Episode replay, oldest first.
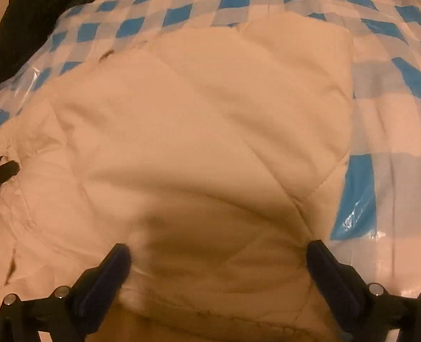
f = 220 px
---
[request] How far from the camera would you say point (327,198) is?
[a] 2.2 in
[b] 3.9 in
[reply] [b]
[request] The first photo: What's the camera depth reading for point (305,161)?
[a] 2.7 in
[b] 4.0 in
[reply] [b]
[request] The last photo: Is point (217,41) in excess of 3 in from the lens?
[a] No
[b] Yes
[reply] [b]
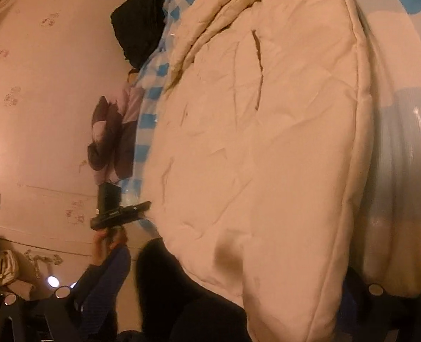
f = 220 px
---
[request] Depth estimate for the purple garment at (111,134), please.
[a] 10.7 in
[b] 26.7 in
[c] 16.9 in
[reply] [b]
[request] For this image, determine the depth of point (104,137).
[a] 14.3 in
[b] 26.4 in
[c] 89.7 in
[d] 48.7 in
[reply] [b]
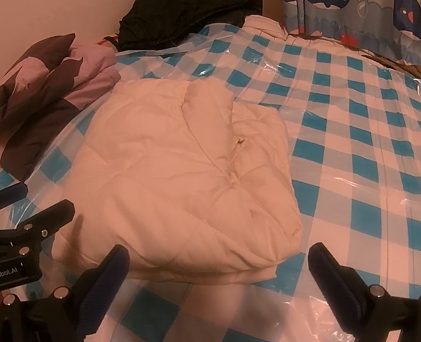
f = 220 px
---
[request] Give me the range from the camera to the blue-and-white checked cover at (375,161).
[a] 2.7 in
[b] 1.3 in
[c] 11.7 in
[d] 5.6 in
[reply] [c]
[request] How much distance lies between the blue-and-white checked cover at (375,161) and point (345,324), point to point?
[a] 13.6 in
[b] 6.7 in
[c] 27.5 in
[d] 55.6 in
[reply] [a]
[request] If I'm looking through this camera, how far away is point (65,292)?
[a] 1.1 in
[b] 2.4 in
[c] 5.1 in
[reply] [b]
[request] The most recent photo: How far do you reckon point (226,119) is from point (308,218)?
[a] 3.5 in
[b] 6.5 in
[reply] [b]
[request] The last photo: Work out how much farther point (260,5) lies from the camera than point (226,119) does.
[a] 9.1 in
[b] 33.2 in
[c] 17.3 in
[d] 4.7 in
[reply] [c]
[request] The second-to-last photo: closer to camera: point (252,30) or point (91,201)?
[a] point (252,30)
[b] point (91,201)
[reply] [a]
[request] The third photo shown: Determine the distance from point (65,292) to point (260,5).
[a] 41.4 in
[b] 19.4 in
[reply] [a]
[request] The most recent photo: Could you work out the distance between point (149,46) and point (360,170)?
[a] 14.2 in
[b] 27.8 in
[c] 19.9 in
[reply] [b]
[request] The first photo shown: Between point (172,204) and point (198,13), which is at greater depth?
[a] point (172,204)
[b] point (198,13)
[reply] [b]
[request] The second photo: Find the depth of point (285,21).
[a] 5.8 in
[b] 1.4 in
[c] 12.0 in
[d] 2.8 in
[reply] [a]
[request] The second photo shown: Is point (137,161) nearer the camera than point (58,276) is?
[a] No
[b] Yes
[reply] [b]
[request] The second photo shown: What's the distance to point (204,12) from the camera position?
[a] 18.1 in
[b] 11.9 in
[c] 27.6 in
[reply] [b]
